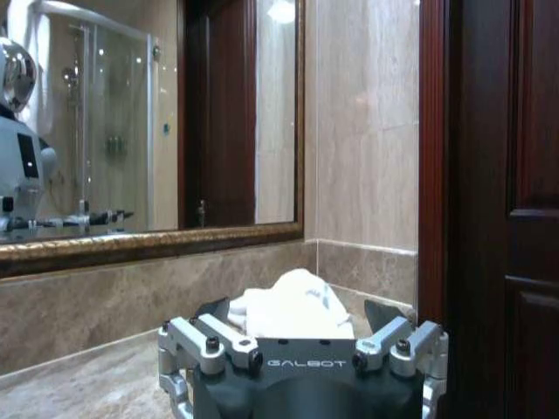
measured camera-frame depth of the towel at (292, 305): 24 in
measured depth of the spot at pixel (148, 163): 83 in
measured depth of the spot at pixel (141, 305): 25 in
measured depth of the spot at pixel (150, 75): 83 in
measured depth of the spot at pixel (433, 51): 31 in
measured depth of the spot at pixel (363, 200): 38 in
